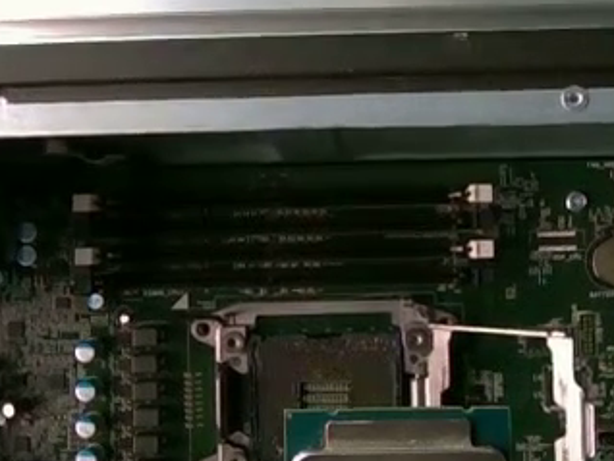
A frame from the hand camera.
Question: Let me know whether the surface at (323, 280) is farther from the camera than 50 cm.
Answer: No.

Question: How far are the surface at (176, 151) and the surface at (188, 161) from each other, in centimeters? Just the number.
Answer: 1.8

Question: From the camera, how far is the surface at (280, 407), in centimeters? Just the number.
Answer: 29.7

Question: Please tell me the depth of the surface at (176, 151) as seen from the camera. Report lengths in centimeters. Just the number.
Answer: 28.3

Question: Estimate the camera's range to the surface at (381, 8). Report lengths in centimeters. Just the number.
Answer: 31.7

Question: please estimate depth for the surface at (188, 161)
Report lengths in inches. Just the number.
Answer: 11.9

